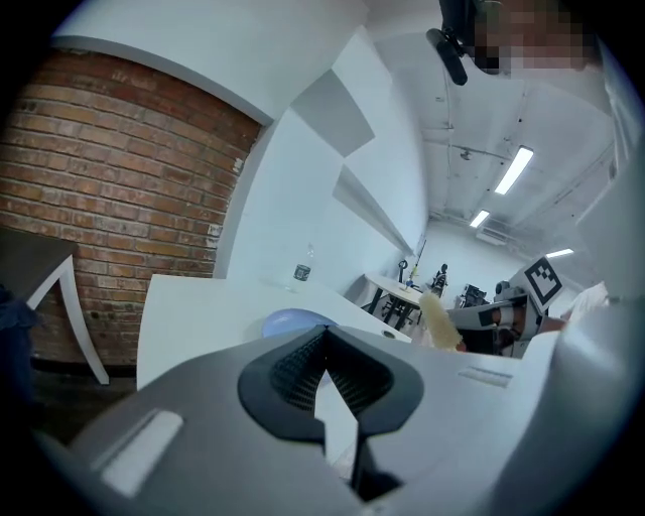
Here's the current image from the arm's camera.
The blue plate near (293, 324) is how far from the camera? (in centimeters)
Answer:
42.0 centimeters
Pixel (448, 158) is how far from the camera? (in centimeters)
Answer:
188.4 centimeters
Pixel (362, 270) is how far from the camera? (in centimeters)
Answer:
193.4 centimeters
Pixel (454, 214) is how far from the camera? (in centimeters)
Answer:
376.0 centimeters
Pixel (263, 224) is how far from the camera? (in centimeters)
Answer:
56.4 centimeters
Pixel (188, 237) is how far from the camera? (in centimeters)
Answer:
51.0 centimeters
